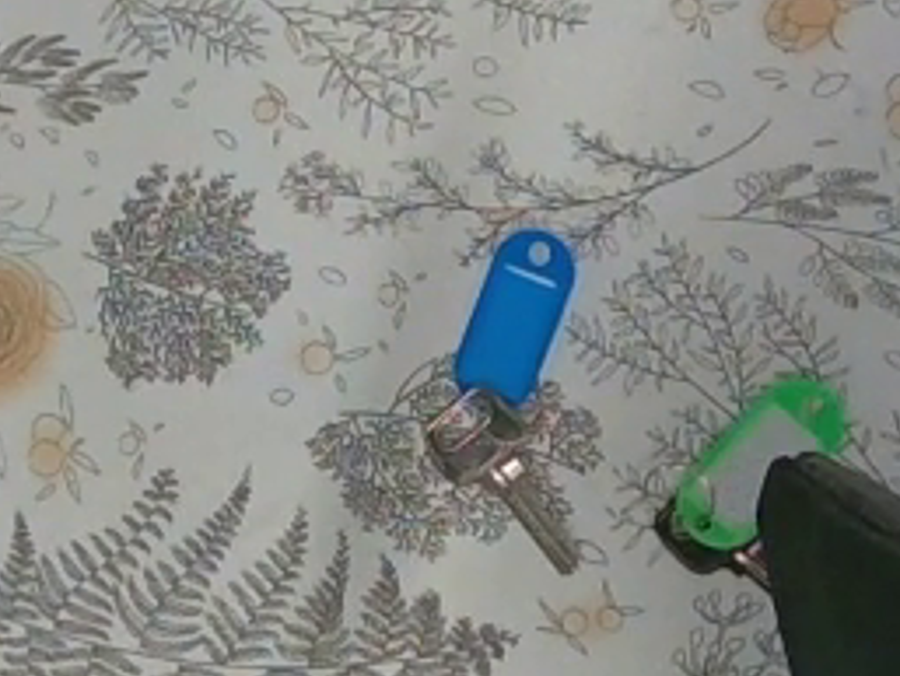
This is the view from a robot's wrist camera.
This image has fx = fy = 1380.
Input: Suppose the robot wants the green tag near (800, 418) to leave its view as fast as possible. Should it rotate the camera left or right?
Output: left
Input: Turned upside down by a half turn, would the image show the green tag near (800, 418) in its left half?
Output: yes
